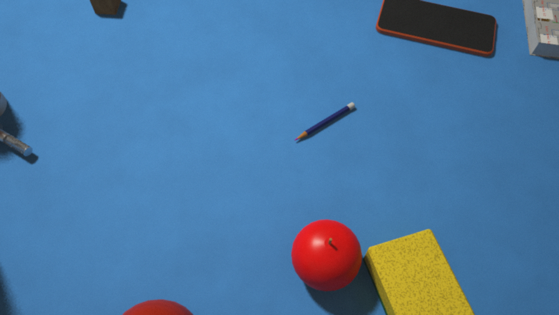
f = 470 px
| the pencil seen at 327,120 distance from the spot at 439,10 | 10.0 inches. |
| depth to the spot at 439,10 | 25.9 inches. |
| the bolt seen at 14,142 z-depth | 20.9 inches. |
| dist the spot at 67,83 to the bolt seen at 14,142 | 4.2 inches. |
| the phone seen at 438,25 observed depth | 25.3 inches. |
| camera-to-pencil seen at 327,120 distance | 22.1 inches. |
